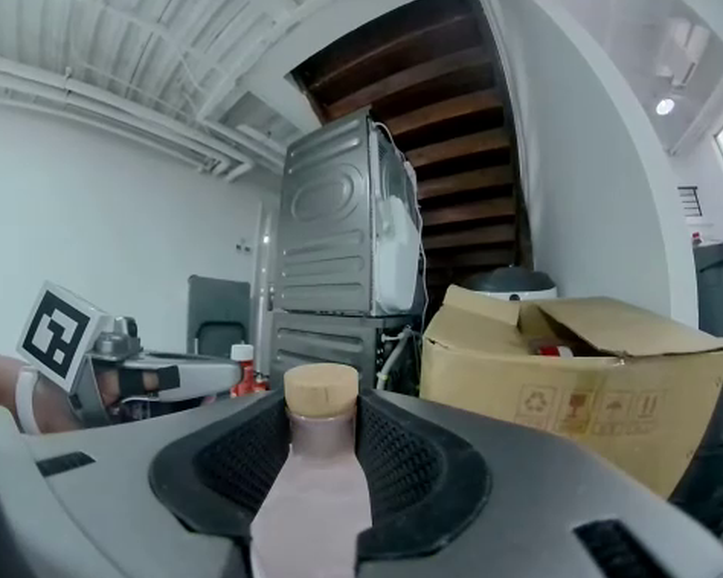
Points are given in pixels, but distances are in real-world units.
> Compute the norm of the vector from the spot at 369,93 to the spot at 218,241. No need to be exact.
1.9 metres
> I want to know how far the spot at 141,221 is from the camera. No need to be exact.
1.4 metres
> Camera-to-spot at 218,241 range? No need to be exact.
2.0 metres
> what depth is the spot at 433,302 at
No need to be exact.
2.3 metres
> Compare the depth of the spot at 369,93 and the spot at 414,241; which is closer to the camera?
The spot at 414,241
